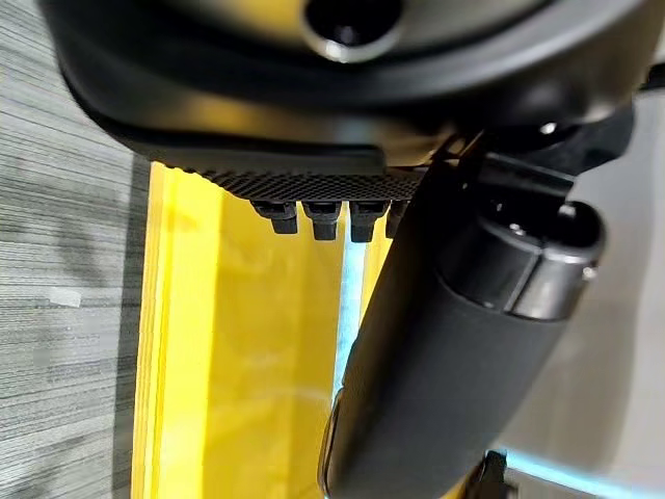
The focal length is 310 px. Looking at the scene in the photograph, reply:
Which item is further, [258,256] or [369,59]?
[258,256]

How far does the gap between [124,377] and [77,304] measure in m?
0.177

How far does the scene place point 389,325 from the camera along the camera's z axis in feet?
0.253

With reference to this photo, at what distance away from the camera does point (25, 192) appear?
0.486 m

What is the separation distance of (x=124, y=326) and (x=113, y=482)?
12.52 inches

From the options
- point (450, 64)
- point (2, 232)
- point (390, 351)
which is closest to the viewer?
point (450, 64)

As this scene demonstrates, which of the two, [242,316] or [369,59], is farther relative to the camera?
[242,316]

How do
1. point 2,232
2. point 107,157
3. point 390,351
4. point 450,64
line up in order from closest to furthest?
point 450,64, point 390,351, point 2,232, point 107,157

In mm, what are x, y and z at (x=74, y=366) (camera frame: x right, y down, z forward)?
(-487, 182, 560)

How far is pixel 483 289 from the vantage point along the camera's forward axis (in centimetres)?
6.1

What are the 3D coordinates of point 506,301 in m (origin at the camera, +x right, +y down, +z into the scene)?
(0.031, 0.007, 0.062)

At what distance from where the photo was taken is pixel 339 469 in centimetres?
10.5

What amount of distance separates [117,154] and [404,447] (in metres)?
0.711

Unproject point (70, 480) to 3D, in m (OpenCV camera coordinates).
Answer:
(-0.507, 0.396, 0.567)

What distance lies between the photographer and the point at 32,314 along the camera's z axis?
507mm

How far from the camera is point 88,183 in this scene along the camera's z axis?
0.553m

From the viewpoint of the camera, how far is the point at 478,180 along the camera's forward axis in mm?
60

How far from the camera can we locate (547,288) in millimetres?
60

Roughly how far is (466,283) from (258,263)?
23.30 inches

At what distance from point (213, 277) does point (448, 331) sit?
1.754 ft

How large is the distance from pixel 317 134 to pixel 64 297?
0.686 meters

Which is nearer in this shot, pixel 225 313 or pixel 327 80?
pixel 327 80

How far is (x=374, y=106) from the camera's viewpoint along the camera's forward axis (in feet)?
0.163
